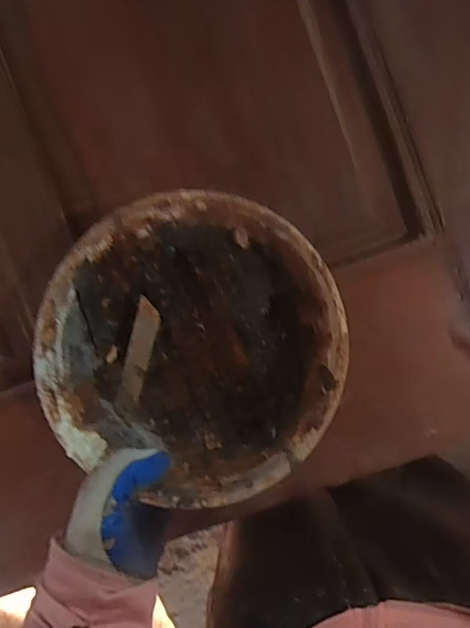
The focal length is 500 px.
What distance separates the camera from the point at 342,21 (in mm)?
402

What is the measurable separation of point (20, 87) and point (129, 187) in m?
0.128

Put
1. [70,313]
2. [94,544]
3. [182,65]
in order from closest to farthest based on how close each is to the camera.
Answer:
[94,544] < [70,313] < [182,65]

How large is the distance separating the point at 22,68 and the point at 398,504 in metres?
0.617

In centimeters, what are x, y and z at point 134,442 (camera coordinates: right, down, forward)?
(-7.7, 9.8, 38.2)

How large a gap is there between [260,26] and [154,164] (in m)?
0.137

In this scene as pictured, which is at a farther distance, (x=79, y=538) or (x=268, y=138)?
(x=268, y=138)

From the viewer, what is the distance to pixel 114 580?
0.318m

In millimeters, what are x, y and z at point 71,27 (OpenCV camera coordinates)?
(-138, -241, 419)

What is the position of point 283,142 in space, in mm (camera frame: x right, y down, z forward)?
(39, -139, 404)

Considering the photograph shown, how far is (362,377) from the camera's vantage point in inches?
15.98

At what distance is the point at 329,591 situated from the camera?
17.38 inches

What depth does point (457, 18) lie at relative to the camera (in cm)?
38.4

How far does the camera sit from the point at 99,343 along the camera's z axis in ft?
1.275

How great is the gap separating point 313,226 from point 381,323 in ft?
0.316

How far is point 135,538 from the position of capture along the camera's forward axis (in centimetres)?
33.7

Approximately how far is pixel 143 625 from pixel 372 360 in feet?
0.826

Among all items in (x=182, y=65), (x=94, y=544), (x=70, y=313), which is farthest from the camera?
(x=182, y=65)

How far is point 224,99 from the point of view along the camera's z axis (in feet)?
1.311

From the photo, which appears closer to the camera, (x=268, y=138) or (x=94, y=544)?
(x=94, y=544)

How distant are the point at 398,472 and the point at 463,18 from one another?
25.21 inches

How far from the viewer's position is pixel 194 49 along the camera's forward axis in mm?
400
